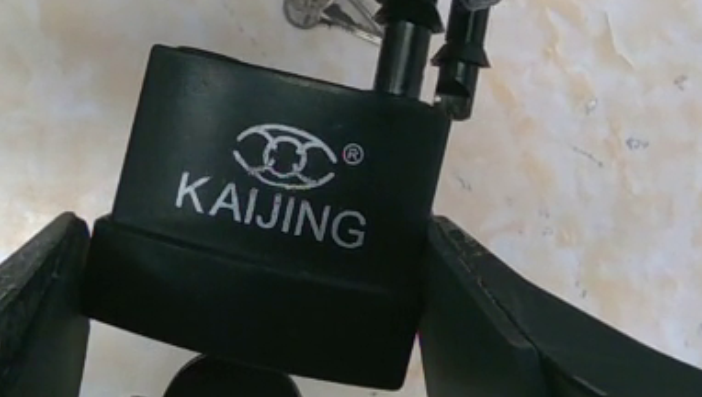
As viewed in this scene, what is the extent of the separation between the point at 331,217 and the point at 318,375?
25 millimetres

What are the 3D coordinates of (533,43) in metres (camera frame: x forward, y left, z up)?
(0.331, -0.075, 0.065)

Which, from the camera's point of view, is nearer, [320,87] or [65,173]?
[320,87]

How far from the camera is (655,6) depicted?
351mm

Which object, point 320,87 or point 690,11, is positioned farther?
point 690,11

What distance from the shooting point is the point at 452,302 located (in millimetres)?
118

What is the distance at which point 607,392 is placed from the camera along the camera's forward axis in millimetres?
72

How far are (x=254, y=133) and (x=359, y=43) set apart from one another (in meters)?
0.190

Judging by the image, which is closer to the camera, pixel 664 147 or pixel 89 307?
pixel 89 307

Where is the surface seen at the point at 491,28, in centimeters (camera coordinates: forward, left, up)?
(32.6, -5.7, 7.0)

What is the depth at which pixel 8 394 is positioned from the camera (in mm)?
89

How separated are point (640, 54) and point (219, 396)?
0.888 ft

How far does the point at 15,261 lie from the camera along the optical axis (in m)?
0.114

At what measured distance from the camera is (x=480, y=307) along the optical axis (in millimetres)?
103

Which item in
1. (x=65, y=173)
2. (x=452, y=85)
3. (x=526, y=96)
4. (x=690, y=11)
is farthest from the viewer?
(x=690, y=11)

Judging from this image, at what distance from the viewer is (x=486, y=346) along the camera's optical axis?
0.101 meters

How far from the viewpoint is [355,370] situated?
131mm

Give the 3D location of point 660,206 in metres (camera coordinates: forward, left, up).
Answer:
(0.340, -0.127, -0.003)

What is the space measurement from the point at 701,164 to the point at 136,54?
239 millimetres

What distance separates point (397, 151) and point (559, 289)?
0.210 m

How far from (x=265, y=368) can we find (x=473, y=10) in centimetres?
7.1

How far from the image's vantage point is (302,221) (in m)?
0.128

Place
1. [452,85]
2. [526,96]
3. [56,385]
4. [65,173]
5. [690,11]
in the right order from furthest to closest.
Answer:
[690,11]
[526,96]
[65,173]
[452,85]
[56,385]
